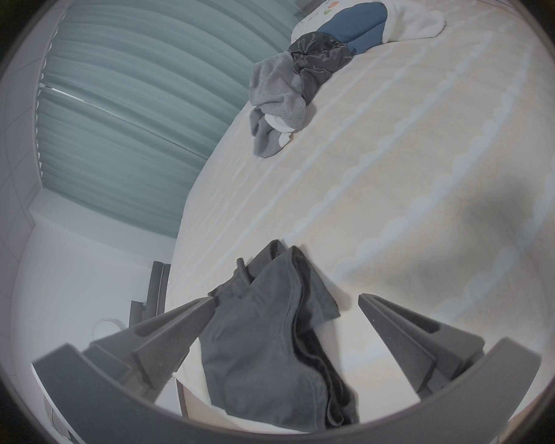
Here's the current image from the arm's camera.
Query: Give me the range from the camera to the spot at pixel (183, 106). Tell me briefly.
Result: Depth: 107.6 centimeters.
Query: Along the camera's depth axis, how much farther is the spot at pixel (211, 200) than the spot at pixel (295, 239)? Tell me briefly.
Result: 38.5 centimeters farther.
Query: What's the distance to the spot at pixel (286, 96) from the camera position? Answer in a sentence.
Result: That's 23.3 centimeters.
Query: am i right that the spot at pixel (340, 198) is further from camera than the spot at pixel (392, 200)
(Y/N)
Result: Y
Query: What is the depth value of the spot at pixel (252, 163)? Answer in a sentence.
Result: Its depth is about 39.0 centimeters.
